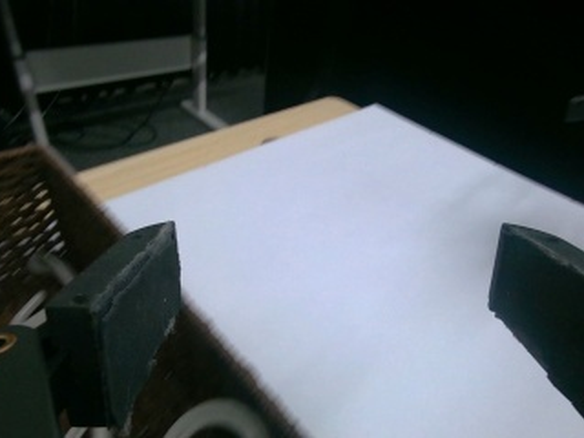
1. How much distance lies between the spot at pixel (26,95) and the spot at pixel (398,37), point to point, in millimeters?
1340
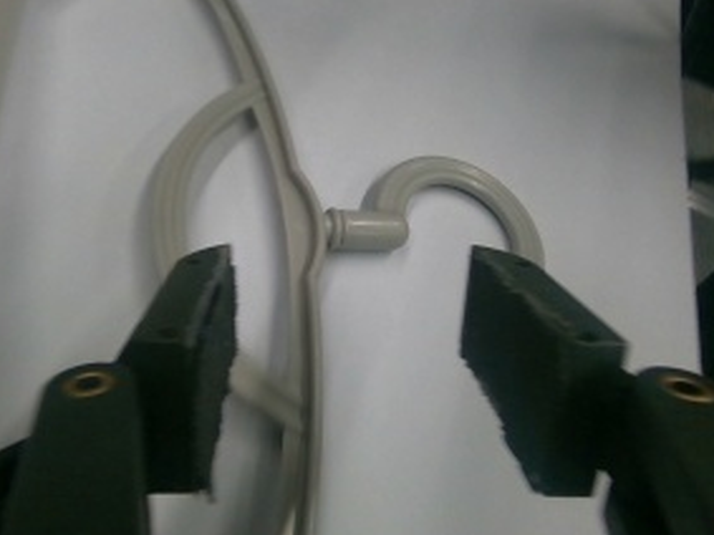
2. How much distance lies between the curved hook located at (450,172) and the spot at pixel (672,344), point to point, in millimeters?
101
